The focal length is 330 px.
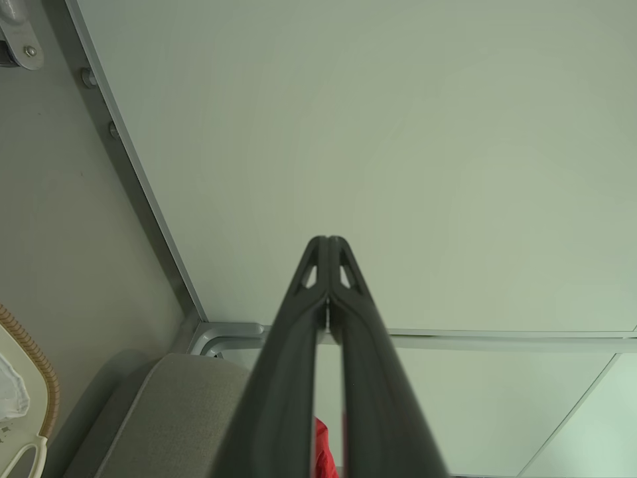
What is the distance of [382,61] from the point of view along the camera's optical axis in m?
0.486

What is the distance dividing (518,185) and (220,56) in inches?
22.21

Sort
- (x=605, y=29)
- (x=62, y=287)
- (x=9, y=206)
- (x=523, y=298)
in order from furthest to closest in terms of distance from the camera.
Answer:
(x=523, y=298), (x=62, y=287), (x=9, y=206), (x=605, y=29)

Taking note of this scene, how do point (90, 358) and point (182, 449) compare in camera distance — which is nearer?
point (182, 449)

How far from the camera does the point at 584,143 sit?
1.688 ft

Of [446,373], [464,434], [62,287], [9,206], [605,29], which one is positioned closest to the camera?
[605,29]

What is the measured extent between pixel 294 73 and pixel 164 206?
1.329ft

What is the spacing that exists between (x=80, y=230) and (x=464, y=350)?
3.083ft

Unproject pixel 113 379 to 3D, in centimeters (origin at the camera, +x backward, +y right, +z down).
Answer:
(-68.1, -43.3, 29.8)

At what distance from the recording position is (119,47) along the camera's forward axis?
510 mm

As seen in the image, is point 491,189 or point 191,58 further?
point 491,189

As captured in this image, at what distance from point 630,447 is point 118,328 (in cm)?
183.4

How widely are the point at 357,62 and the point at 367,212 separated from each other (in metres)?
0.284

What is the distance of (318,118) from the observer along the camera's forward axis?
55.4cm

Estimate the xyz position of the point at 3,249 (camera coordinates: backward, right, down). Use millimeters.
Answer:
(-460, -466, 16)

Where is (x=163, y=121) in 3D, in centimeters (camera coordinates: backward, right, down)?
(-58.3, -28.4, -21.8)

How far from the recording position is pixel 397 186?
24.35 inches

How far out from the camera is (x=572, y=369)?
3.039 feet

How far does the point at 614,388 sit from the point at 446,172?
972 mm

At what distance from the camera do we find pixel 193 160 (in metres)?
0.627

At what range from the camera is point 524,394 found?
40.45 inches

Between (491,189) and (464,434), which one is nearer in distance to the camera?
(491,189)

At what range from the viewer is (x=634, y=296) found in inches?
27.84
